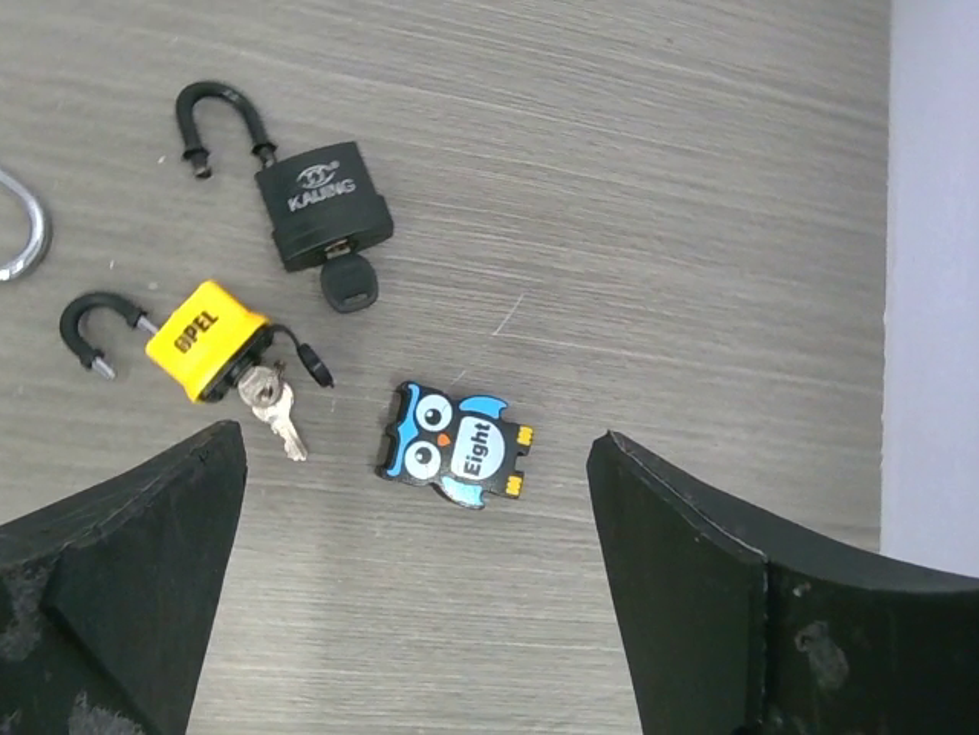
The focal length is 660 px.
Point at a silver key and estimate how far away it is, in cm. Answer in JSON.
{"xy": [265, 391], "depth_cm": 31.1}
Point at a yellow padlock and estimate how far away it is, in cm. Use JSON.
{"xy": [211, 343], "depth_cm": 29.3}
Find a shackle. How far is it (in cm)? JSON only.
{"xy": [198, 91], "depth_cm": 31.8}
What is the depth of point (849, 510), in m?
0.378
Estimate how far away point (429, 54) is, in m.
0.364
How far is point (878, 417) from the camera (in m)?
0.390
